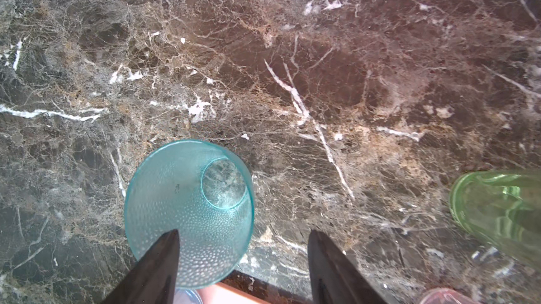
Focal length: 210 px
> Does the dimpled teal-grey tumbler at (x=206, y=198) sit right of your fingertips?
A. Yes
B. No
B
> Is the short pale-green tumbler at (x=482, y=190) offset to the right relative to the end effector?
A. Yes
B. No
A
